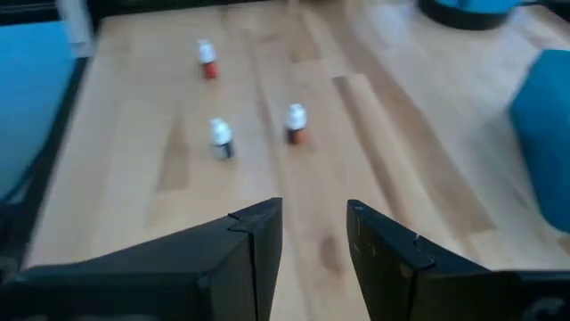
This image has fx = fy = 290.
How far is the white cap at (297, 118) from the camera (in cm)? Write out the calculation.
Actual size ≈ 2.5 cm
Edge pixels: (297, 103), (297, 129)
Size in pixels = 129 - 103 = 26 px
Depth = focal length × actual size / size in pixels = 290 × 2.5 / 26 = 27.9 cm
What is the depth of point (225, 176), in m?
0.286
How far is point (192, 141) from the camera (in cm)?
31.2
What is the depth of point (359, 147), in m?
0.307
